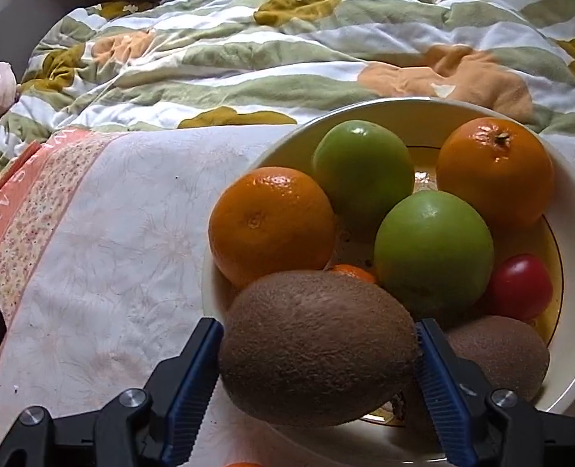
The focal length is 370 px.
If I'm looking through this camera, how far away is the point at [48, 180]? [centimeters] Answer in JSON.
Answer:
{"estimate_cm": 34.2}
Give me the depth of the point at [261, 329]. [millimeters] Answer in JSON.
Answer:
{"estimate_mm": 96}
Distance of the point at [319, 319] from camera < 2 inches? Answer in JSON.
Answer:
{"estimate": false}
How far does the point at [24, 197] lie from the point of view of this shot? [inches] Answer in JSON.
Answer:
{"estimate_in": 13.6}
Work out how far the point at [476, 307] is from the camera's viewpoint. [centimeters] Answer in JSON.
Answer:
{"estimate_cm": 13.6}
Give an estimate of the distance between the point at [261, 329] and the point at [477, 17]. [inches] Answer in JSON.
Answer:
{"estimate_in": 27.4}
